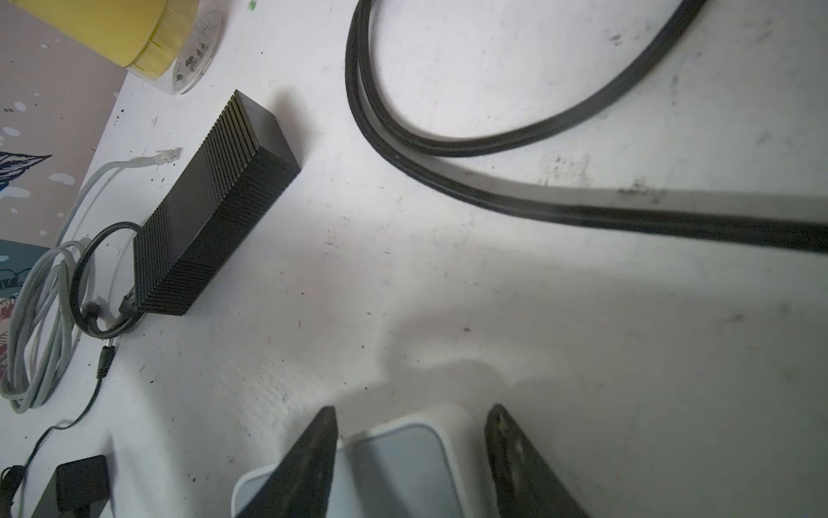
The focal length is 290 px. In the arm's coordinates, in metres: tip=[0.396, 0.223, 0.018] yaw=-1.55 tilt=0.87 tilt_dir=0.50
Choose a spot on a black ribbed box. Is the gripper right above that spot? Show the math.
Black ribbed box: pixel (243, 168)
Spot straight below the gripper: (411, 421)
Error right in the picture ≈ -0.103 m
Error up in the picture ≈ 0.112 m
Picture right, in the arm's axes = (cos(yaw), sin(yaw)) = (cos(-1.55), sin(-1.55)) = (0.021, -1.000)
Picture up, in the arm's axes = (-sin(yaw), cos(yaw)) = (1.000, 0.021)
Move = error right × picture right + error up × picture up = -0.103 × (0.021, -1.000) + 0.112 × (1.000, 0.021) = (0.110, 0.105) m
New position = tip + move = (0.396, 0.223) + (0.110, 0.105) = (0.506, 0.328) m
Length of the move = √(0.110² + 0.105²) = 0.152 m
Lined up (within 0.02 m)? 0.152 ≥ 0.02, so no
